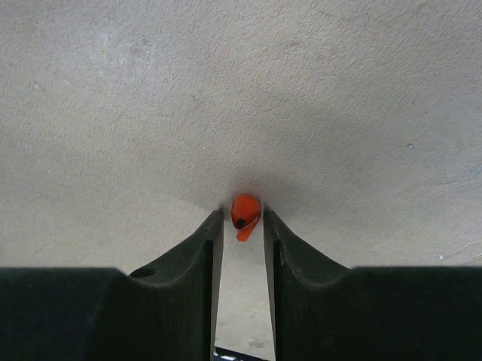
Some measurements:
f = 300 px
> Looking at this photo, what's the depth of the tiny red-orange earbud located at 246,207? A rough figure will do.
5in
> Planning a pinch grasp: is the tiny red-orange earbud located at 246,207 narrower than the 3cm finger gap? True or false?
true
